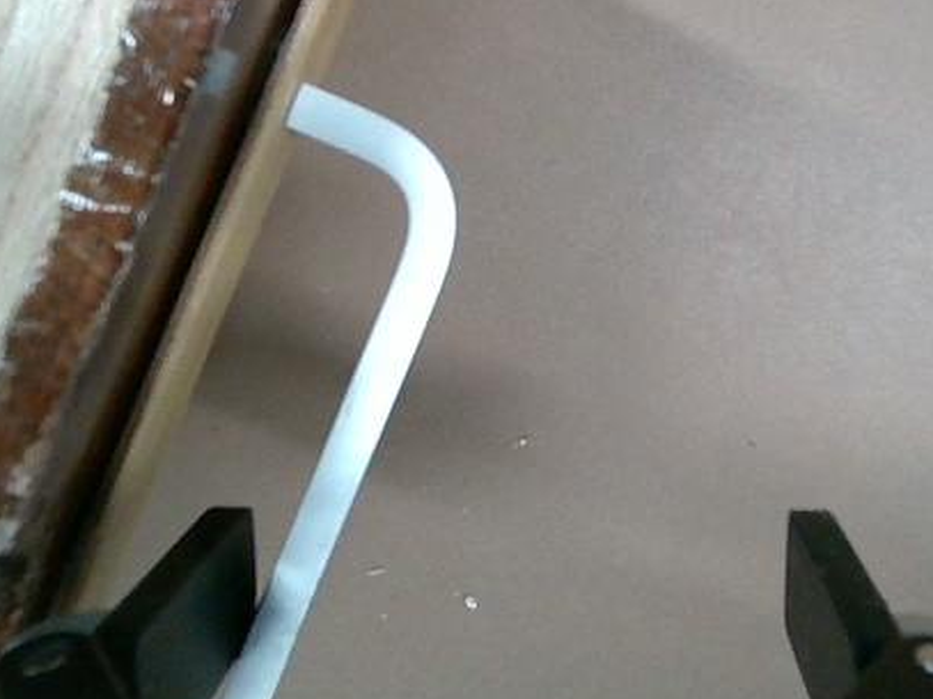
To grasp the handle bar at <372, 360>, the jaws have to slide left.
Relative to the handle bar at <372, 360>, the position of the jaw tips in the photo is lower.
